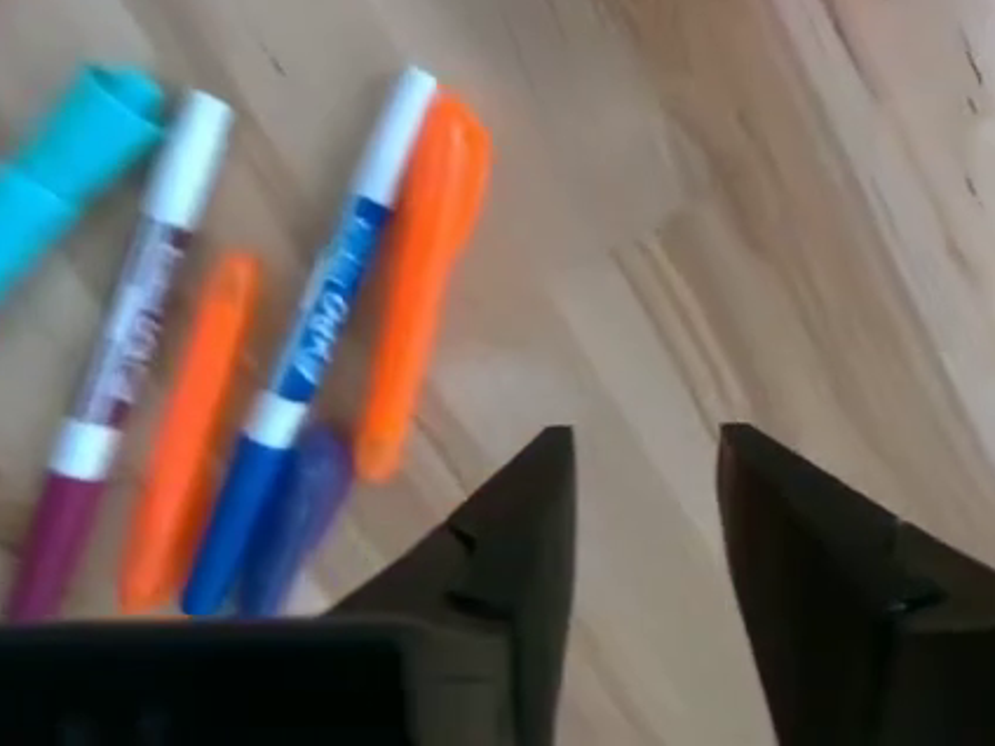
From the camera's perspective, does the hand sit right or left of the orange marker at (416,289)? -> right
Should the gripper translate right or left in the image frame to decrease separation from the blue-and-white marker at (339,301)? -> left
